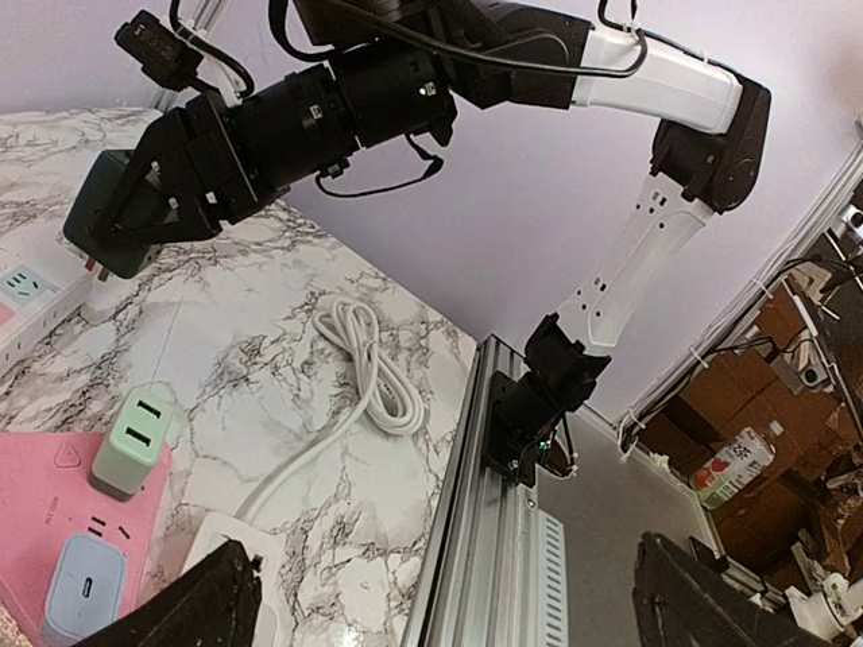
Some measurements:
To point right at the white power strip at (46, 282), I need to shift 11 inches to the left and 1 inch up.
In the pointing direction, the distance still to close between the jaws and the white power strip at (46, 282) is 7 inches.
